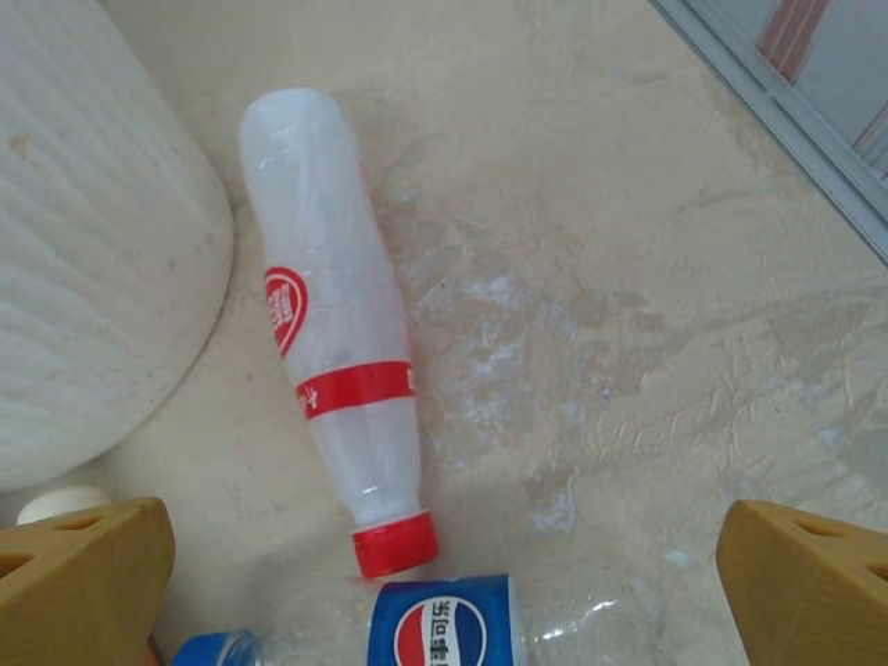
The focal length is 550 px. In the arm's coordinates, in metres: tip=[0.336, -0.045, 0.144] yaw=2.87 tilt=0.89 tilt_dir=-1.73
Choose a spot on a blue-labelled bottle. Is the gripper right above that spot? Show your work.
Blue-labelled bottle: pixel (444, 625)
Spot straight below the gripper: (494, 550)
Gap right in the picture ≈ -0.012 m
Gap up in the picture ≈ -0.022 m
Picture right, in the arm's axes = (cos(yaw), sin(yaw)) = (cos(2.87), sin(2.87)) = (-0.963, 0.268)
Picture up, in the arm's axes = (-sin(yaw), cos(yaw)) = (-0.268, -0.963)
Move = gap right × picture right + gap up × picture up = -0.012 × (-0.963, 0.268) + (-0.022) × (-0.268, -0.963) = (0.017, 0.018) m
Target = tip + move = (0.336, -0.045) + (0.017, 0.018) = (0.353, -0.027) m
Length of the move = √(0.017² + 0.018²) = 0.025 m
Lined up (within 0.02 m)? 0.025 ≥ 0.02, so no
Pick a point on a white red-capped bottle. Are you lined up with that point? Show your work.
White red-capped bottle: pixel (326, 333)
Spot straight below the gripper: (494, 550)
Gap right in the picture ≈ -0.056 m
Gap up in the picture ≈ 0.074 m
Picture right, in the arm's axes = (cos(yaw), sin(yaw)) = (cos(2.87), sin(2.87)) = (-0.963, 0.268)
Picture up, in the arm's axes = (-sin(yaw), cos(yaw)) = (-0.268, -0.963)
Move = gap right × picture right + gap up × picture up = -0.056 × (-0.963, 0.268) + 0.074 × (-0.268, -0.963) = (0.034, -0.086) m
Target = tip + move = (0.336, -0.045) + (0.034, -0.086) = (0.370, -0.131) m
Length of the move = √(0.034² + (-0.086)²) = 0.092 m
Lined up (within 0.02 m)? 0.092 ≥ 0.02, so no
